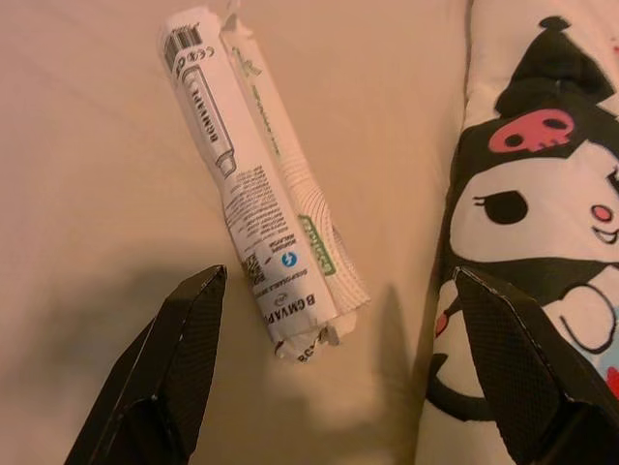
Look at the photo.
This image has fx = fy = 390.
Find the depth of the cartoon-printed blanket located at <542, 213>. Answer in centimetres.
Roughly 14.8 cm.
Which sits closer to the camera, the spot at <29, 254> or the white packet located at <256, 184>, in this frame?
The spot at <29, 254>.
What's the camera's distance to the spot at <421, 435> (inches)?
Roughly 4.7 in.
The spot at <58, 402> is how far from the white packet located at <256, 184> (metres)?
Roughly 0.084 m.
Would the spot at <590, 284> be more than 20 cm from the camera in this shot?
No.
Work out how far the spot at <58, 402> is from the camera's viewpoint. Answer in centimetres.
Roughly 9.4 cm.
